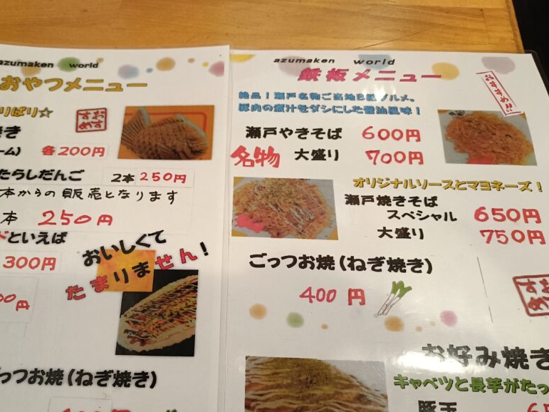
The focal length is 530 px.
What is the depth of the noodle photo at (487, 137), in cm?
33.5
